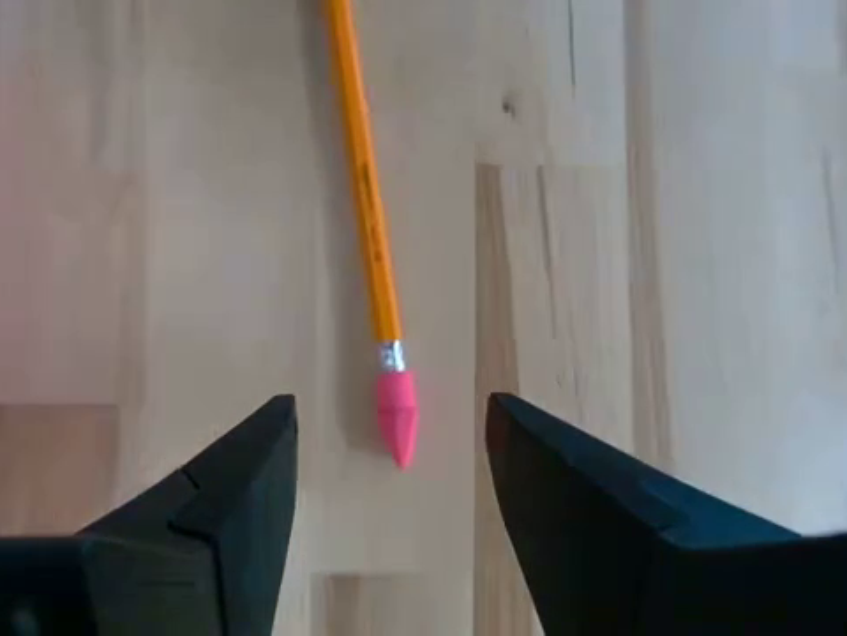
The yellow pencil sits 46 mm from the gripper's fingertips.
